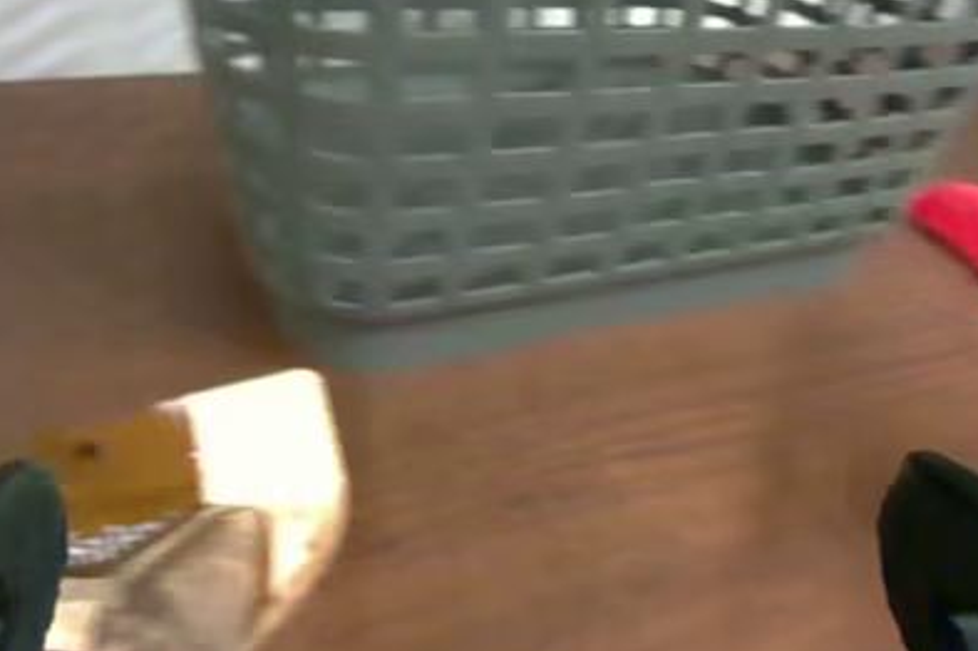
1. The distance from the gripper fingertips to the large dark grey plastic basket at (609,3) is what? In cm, please. Just the number.
19.8
